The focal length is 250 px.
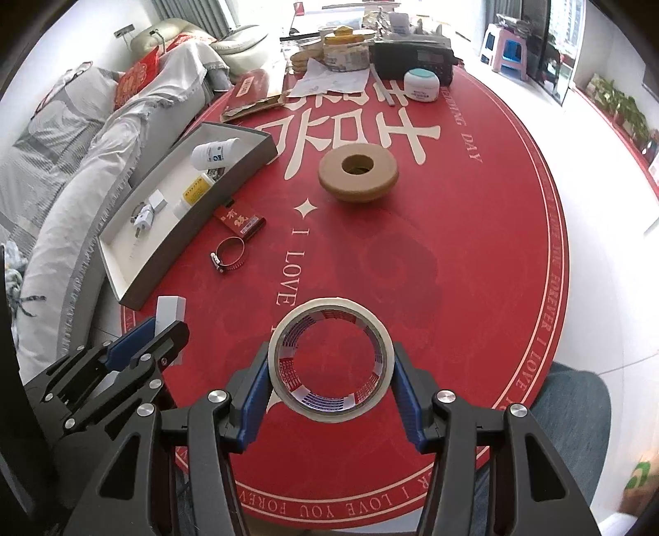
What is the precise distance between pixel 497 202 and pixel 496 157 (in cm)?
9.1

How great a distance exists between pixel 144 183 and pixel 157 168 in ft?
0.113

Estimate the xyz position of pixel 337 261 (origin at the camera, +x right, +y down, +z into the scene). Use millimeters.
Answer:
(4, -19, 234)

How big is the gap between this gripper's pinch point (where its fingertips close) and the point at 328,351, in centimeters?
7.6

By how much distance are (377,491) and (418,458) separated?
43mm

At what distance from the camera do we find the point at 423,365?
0.610 feet

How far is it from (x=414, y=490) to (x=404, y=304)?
16.1 centimetres

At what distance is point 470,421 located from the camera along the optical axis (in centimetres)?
6.1

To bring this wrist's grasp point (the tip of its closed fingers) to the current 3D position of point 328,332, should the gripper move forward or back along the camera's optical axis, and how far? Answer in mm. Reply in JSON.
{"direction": "forward", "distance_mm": 80}

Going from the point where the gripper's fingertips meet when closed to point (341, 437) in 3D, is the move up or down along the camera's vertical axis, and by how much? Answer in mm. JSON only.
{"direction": "down", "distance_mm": 86}

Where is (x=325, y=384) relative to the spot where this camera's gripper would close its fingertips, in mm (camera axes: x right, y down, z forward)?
(-6, 46, 63)

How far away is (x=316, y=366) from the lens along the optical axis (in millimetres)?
199

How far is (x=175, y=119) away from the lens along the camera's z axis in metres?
0.939

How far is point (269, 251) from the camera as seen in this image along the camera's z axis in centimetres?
25.0

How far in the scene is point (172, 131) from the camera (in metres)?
0.970

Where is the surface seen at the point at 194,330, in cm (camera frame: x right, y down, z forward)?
(-14.1, 5.0, 22.9)

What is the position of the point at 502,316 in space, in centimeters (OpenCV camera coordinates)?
(15.1, 3.1, 18.8)

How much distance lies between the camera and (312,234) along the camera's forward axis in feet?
0.821

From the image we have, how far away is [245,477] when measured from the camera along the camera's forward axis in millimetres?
166

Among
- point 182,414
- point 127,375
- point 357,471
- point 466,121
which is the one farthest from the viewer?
point 466,121

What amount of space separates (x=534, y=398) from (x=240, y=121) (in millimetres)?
581

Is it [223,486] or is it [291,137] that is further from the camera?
[291,137]

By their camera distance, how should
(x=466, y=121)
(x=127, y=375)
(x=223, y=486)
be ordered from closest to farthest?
1. (x=223, y=486)
2. (x=127, y=375)
3. (x=466, y=121)

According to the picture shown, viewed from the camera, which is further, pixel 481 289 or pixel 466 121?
pixel 466 121

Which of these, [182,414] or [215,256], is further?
[215,256]

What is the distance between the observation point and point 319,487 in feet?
0.513
